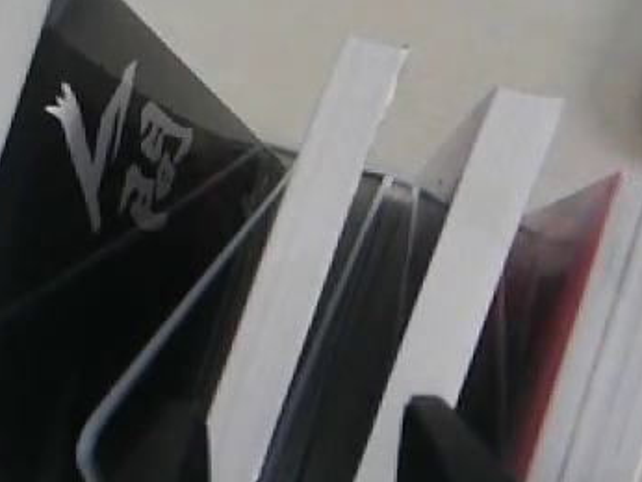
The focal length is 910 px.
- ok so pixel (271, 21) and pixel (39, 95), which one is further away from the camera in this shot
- pixel (271, 21)
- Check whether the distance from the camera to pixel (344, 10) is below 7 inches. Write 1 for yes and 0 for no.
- 0
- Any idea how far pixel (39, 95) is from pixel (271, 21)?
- about 8.7 inches
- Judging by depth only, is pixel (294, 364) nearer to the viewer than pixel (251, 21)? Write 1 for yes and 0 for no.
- 1
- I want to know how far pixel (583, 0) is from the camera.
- about 14.5 inches
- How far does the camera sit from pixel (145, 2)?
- about 15.0 inches
